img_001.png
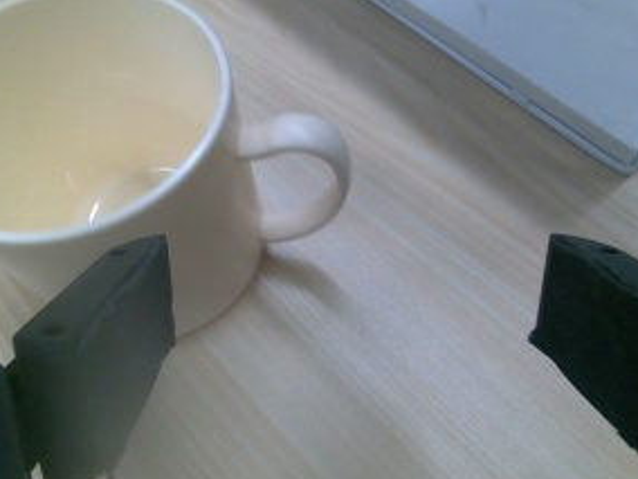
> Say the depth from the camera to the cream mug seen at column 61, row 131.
Maybe 6.6 inches.
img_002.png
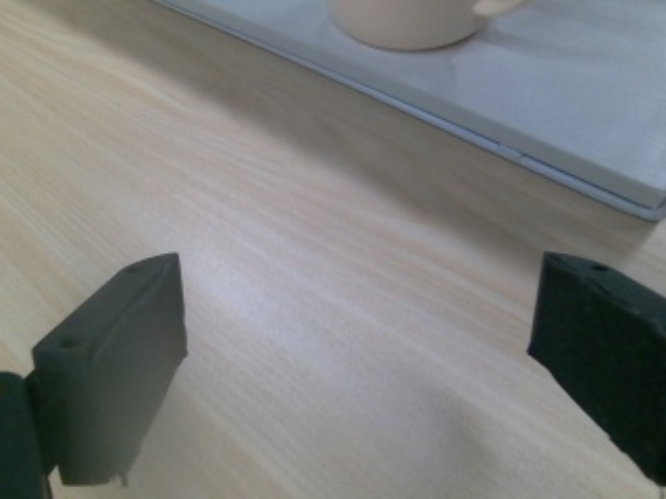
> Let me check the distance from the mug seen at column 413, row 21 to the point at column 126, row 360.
About 7.1 inches apart.
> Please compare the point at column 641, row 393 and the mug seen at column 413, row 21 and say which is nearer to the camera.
The point at column 641, row 393 sits closer.
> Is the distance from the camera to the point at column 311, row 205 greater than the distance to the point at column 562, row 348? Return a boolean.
True
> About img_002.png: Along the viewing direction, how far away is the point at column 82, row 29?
It's about 10.5 inches away.
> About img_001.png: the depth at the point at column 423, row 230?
Depth: 8.0 inches.
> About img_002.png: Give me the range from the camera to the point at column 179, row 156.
Estimated at 7.9 inches.
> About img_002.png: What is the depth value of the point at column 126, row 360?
Its depth is about 2.9 inches.
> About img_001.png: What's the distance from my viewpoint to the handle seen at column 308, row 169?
It's roughly 8.5 inches from the lens.
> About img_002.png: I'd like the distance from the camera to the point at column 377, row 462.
It's roughly 5.1 inches from the lens.
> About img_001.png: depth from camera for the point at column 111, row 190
It's about 8.0 inches away.
